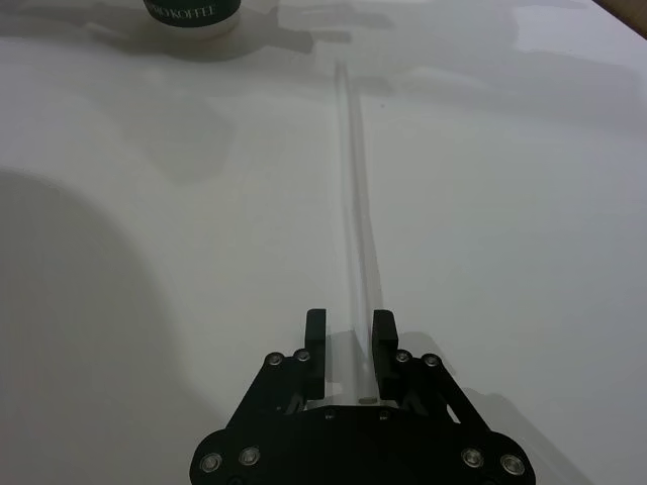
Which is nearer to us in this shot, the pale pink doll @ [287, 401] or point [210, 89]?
Not in frame.
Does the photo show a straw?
Yes.
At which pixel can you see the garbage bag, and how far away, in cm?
No garbage bag in view.
